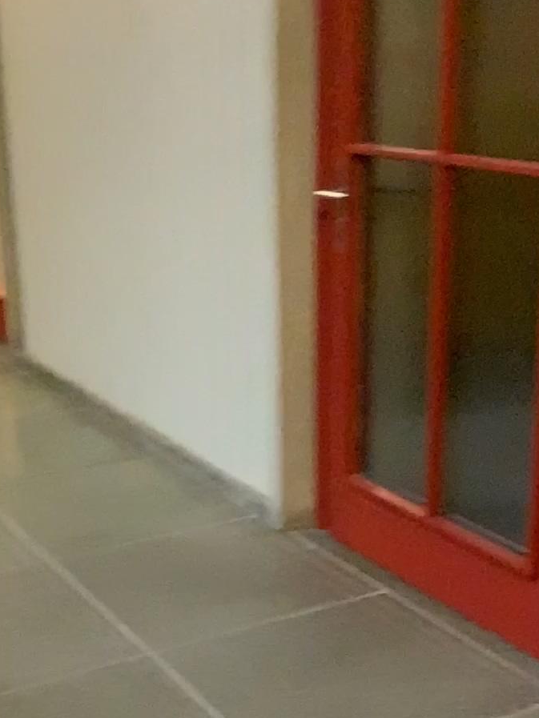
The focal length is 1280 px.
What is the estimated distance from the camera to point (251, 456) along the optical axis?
3.92m

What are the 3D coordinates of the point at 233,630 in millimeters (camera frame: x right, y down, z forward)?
(-90, 667, 3098)

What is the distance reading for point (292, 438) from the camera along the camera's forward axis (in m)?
3.65

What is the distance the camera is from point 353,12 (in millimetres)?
3317

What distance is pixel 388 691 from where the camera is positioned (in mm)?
2794

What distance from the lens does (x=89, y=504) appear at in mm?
3984

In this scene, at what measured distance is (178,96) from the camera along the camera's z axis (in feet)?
13.3

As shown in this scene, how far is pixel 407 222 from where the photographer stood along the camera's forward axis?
3.37 metres

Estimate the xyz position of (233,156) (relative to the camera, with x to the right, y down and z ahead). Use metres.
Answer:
(-0.11, -0.58, 3.80)

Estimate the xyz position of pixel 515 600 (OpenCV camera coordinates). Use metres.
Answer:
(0.58, 0.56, 2.95)

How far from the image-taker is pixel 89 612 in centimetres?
322

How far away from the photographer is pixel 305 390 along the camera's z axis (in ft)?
11.7
